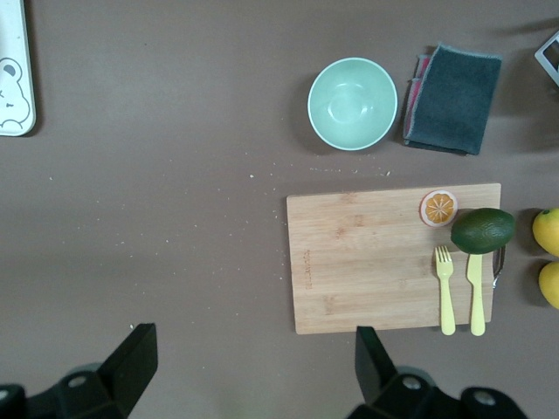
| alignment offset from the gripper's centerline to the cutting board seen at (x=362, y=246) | 14.2 cm right, then 4.0 cm down |
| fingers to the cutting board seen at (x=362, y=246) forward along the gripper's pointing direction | 36.9 cm |
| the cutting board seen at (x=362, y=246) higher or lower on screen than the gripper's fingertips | higher |
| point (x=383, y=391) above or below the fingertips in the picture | below |
